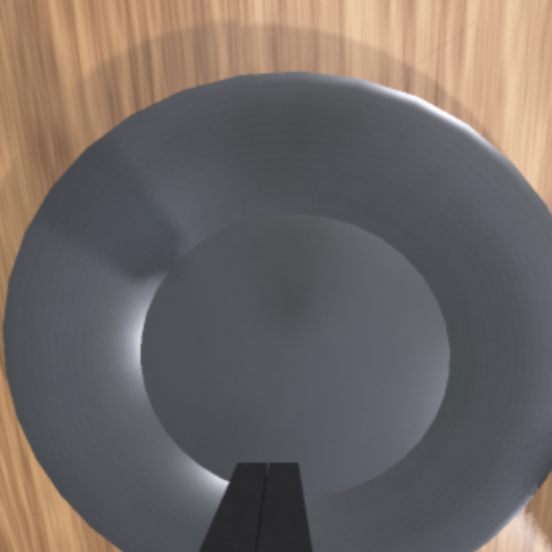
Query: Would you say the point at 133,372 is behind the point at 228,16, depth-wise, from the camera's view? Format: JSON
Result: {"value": true}
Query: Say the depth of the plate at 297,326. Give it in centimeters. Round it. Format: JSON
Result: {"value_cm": 19}
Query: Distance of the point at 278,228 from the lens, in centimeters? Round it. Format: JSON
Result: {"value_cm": 18}
